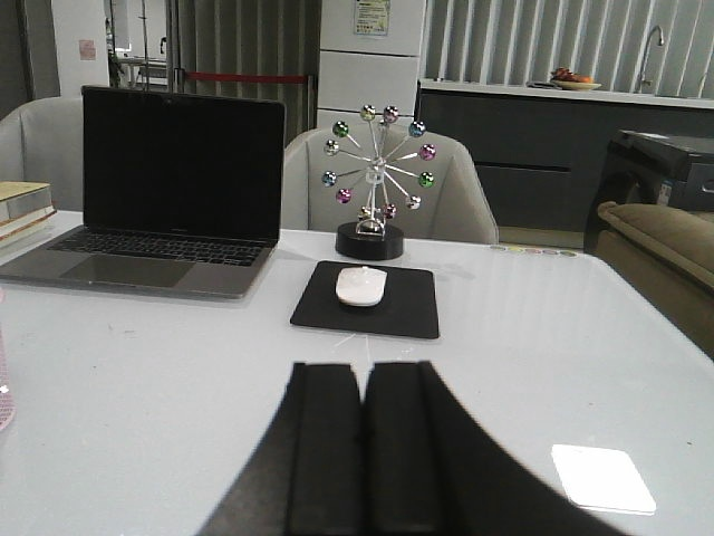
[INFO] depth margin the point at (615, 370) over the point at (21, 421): 13.4 centimetres
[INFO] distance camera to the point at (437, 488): 8.1 centimetres
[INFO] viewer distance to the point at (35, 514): 33.8 centimetres
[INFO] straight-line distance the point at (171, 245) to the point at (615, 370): 58.2 centimetres
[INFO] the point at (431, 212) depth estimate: 105.2 centimetres
